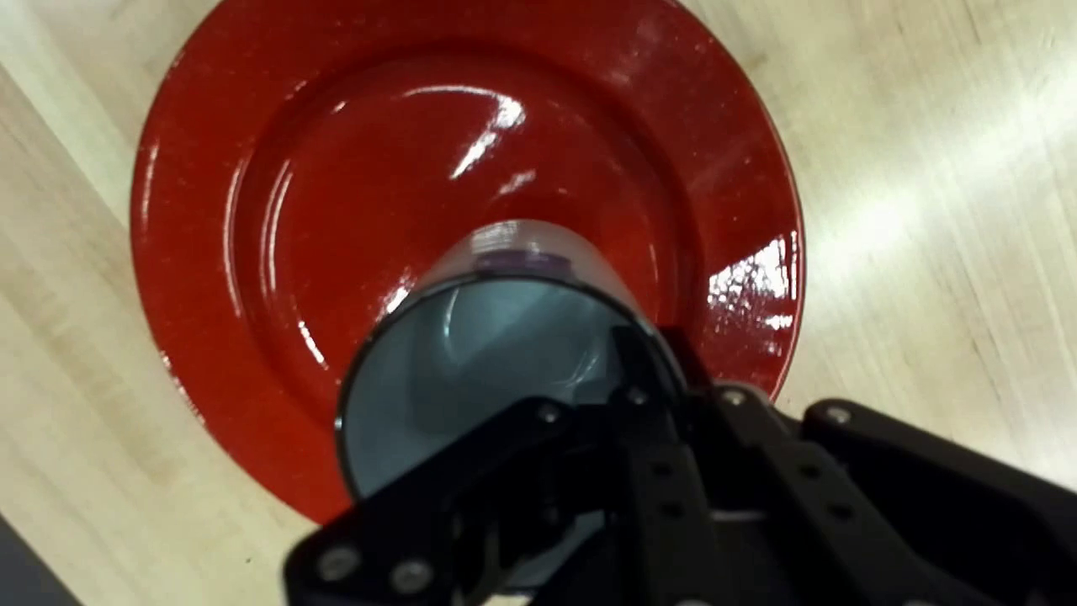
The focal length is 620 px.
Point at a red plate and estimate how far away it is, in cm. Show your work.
Pixel: (368, 124)
Edge pixels: (142, 298), (768, 119)
Size in pixels = √((768 - 142)² + (298 - 119)²) = 651 px
Physical size ≈ 25.0 cm
Distance from the camera = focal length · physical size / size in pixels = 620 · 25.0 / 651 = 23.8 cm
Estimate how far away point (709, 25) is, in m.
0.222
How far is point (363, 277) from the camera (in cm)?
25.9
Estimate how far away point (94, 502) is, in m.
0.326
